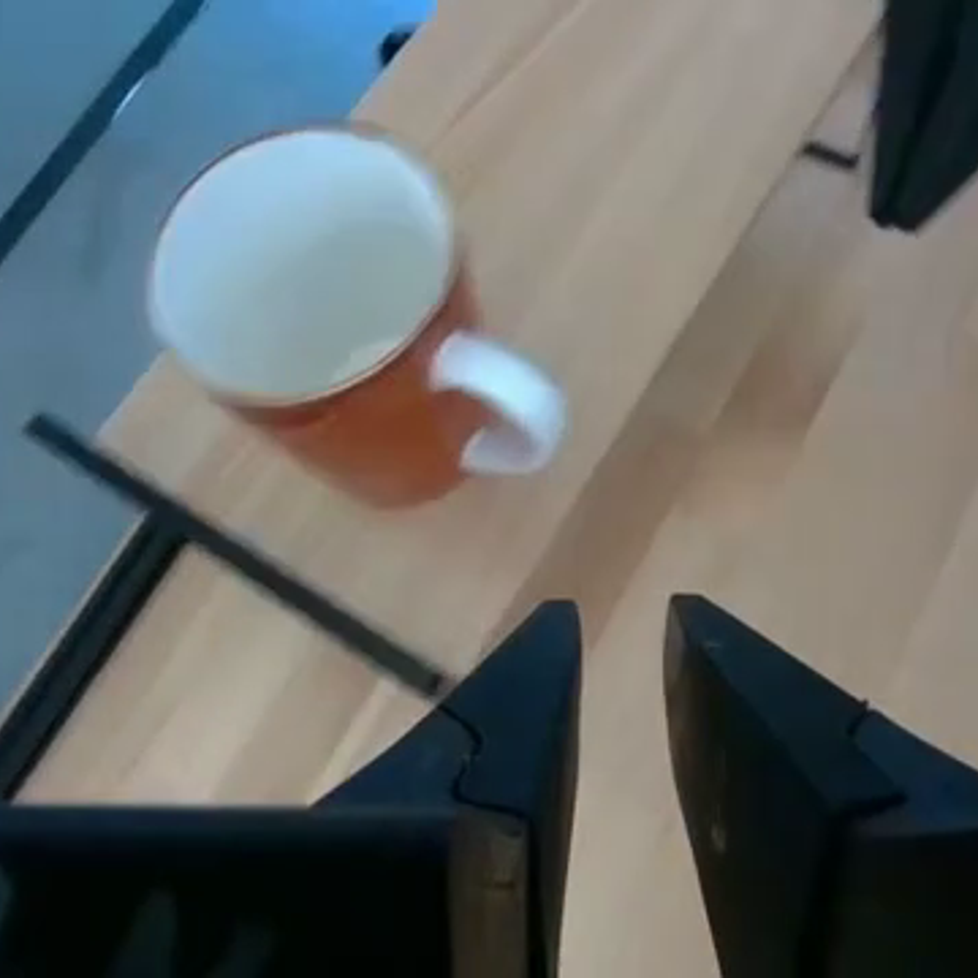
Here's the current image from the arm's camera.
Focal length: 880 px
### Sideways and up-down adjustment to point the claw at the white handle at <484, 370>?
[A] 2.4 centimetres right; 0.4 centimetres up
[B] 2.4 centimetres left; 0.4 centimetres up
B

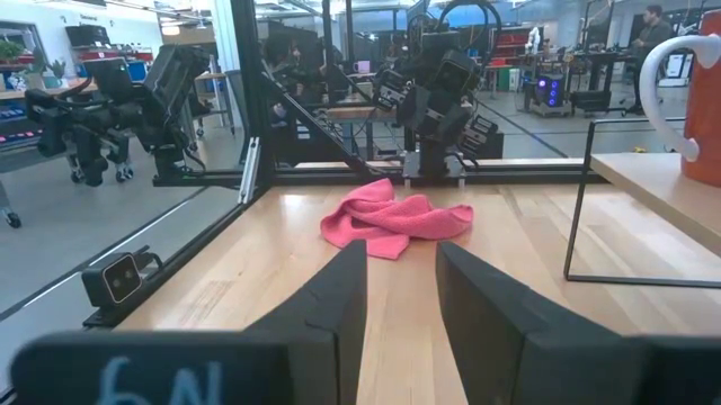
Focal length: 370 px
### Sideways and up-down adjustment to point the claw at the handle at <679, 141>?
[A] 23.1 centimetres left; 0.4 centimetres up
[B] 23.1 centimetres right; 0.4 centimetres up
B

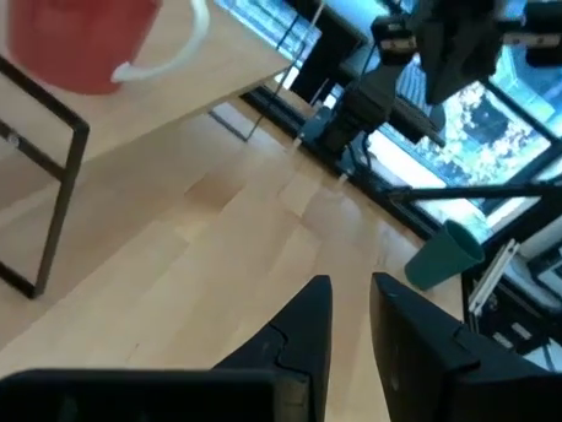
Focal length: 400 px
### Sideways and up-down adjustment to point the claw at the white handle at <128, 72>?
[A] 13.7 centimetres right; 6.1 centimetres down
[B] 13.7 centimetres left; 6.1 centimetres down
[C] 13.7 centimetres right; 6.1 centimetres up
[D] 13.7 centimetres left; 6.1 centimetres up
D

